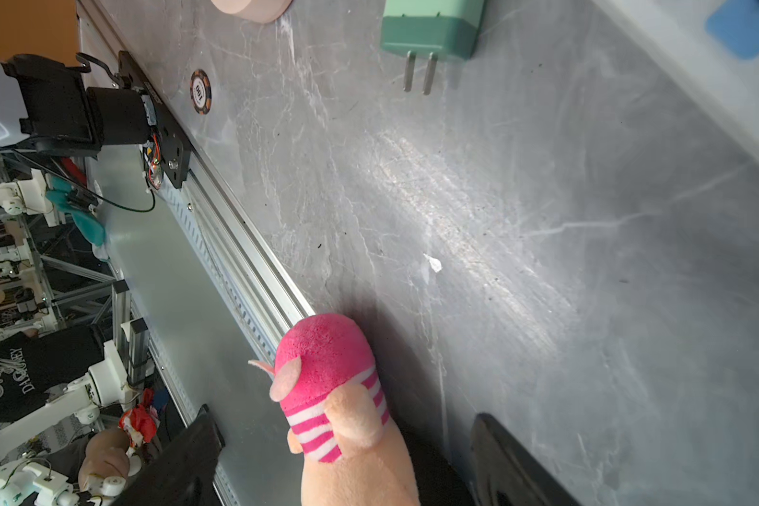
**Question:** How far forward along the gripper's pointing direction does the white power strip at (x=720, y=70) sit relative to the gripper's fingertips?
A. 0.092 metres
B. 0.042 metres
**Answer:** B

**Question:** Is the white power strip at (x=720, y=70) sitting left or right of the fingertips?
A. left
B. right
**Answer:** B

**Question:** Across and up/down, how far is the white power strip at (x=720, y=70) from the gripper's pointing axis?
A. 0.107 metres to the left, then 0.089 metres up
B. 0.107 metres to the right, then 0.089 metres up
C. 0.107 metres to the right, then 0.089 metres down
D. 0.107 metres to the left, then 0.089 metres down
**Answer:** B

